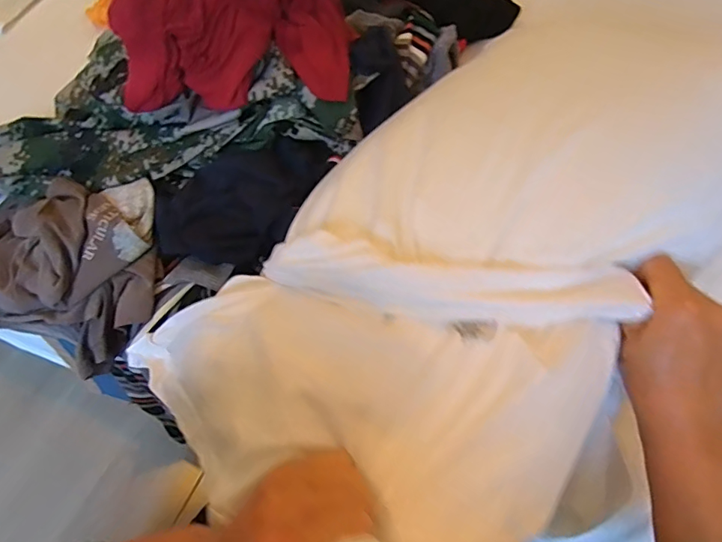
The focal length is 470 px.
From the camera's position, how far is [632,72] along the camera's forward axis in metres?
0.519

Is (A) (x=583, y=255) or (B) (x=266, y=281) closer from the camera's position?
(A) (x=583, y=255)

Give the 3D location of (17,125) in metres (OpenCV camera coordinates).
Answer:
(-0.483, -0.204, 0.644)

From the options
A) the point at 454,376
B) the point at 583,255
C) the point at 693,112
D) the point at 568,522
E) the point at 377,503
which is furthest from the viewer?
the point at 693,112

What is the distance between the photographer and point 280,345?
337 mm

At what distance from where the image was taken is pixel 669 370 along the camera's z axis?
1.039 ft

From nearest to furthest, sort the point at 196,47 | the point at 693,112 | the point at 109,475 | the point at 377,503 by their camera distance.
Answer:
the point at 377,503 < the point at 693,112 < the point at 196,47 < the point at 109,475

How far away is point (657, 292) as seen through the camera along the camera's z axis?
1.099ft

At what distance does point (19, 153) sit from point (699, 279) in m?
0.846

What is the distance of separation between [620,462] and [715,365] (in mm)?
114

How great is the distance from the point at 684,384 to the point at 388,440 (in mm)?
196

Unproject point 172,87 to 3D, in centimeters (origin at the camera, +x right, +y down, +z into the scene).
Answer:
(-22.4, -21.8, 54.8)

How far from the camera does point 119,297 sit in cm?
54.4

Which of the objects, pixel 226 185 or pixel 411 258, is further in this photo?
pixel 226 185

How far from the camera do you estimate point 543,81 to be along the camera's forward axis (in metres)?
0.471

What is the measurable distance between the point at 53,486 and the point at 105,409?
0.167 m

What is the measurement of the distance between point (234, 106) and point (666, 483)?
527mm

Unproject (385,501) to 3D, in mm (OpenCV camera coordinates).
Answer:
(13, 130, 273)

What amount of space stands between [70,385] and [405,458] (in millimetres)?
1076

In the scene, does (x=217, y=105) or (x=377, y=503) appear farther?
(x=217, y=105)

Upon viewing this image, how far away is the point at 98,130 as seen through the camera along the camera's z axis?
0.616m

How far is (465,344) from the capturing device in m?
0.310

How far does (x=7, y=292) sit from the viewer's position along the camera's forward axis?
1.803ft
